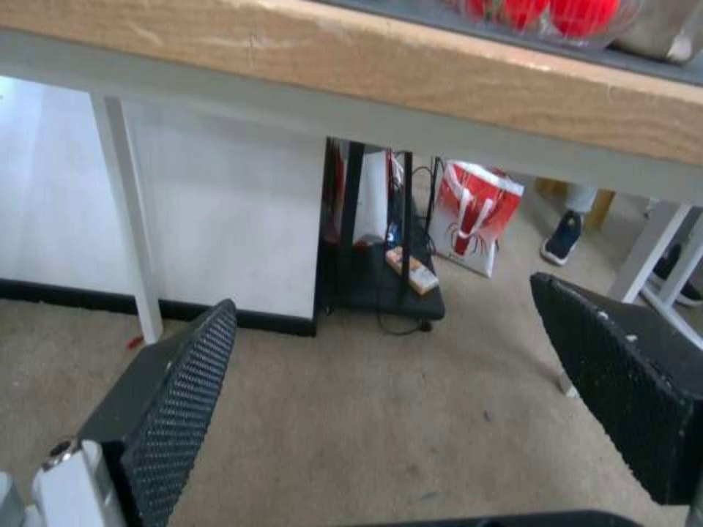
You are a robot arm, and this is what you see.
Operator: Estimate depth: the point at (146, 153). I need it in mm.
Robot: About 815 mm.
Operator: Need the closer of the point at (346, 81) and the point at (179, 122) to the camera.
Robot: The point at (346, 81), I think.
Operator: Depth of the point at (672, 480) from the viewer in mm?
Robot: 72 mm or so.
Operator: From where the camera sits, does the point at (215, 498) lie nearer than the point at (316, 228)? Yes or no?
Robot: yes
